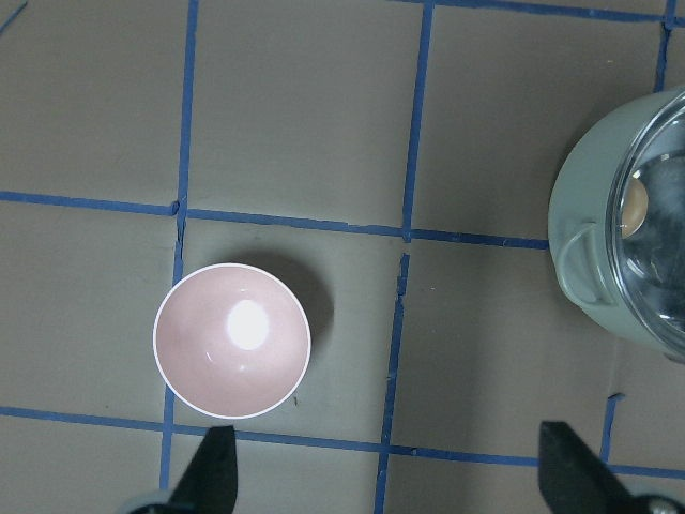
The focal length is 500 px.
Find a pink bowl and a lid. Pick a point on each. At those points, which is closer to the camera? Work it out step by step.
Pink bowl: pixel (231, 337), depth ≈ 52.9 cm
Lid: pixel (645, 220), depth ≈ 47.6 cm
Comparison: 47.6 < 52.9
Answer: lid
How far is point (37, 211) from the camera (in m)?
0.529
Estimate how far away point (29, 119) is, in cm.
52.1
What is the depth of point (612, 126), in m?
0.433
